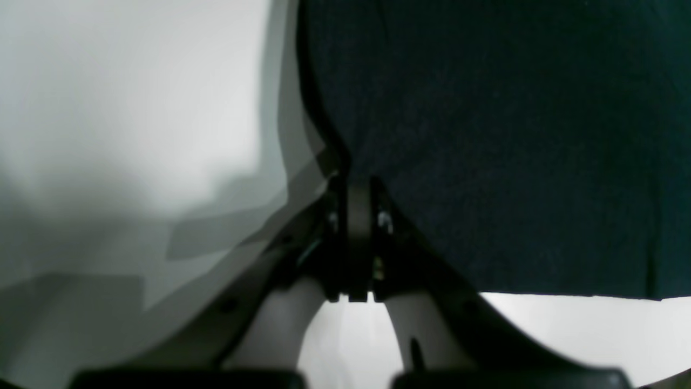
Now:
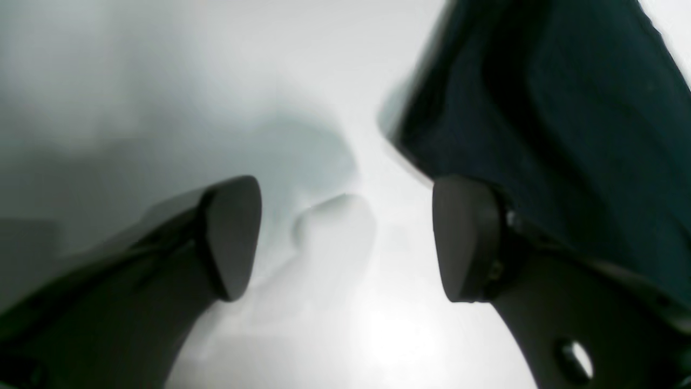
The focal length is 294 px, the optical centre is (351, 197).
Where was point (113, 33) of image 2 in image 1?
out of view
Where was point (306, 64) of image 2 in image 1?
out of view
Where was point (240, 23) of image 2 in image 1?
out of view
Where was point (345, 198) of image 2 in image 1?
out of view
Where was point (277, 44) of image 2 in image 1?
out of view
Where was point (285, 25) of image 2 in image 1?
out of view
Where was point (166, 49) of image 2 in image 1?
out of view
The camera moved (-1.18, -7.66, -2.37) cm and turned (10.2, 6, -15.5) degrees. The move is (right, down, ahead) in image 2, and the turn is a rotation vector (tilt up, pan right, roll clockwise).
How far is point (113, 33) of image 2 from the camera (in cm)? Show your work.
In image 1: out of view, so can't triangulate
Estimated depth ≈ 11.8 cm
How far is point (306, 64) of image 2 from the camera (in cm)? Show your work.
In image 1: out of view, so can't triangulate
Estimated depth ≈ 14.7 cm
